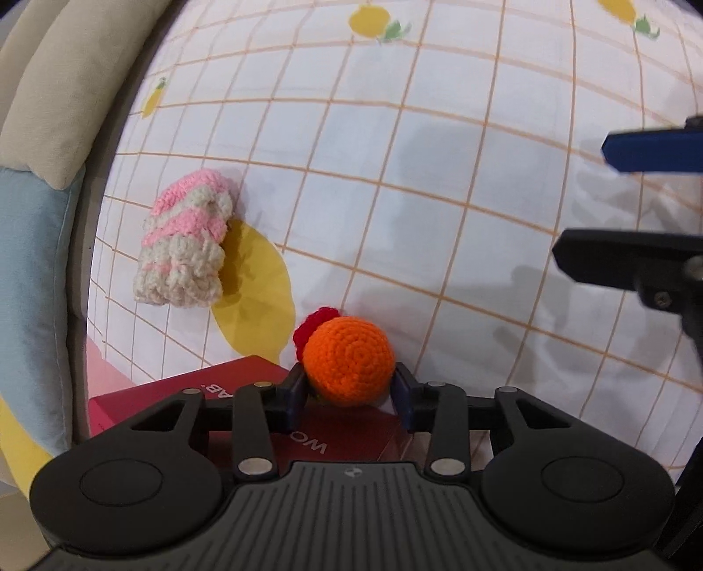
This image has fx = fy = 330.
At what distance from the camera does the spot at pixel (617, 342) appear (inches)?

roughly 4.8 inches

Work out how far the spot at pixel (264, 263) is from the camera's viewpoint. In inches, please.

roughly 7.6 inches

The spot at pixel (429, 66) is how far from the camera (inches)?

roughly 6.0 inches

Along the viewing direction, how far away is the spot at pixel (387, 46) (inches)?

roughly 6.3 inches

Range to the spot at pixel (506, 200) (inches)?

roughly 5.6 inches

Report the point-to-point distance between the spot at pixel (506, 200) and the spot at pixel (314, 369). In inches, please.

roughly 4.6 inches

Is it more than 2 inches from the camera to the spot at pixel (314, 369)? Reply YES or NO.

YES

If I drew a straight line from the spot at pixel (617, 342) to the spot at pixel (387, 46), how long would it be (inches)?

roughly 8.3 inches

